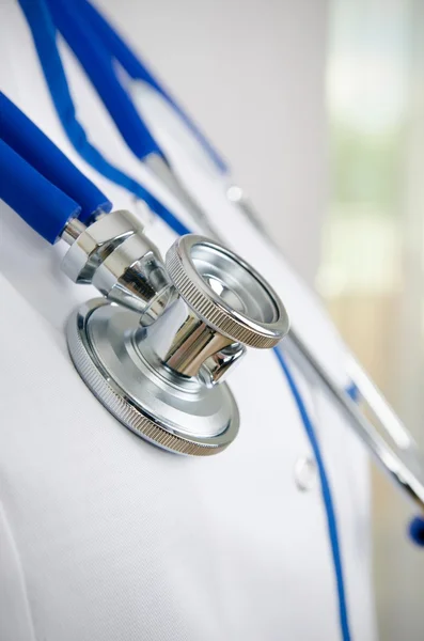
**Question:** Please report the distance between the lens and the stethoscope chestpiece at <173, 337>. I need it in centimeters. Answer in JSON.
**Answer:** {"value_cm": 23.1}

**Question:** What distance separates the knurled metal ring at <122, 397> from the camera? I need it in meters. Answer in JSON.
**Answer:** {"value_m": 0.226}

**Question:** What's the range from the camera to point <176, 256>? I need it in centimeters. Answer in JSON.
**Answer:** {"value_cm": 21.7}

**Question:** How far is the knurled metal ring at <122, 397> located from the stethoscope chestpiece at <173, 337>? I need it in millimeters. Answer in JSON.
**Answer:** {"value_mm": 17}

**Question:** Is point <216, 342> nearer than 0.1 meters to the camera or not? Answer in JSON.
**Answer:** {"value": false}

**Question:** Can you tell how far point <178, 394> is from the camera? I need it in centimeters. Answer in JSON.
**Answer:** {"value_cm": 23.6}

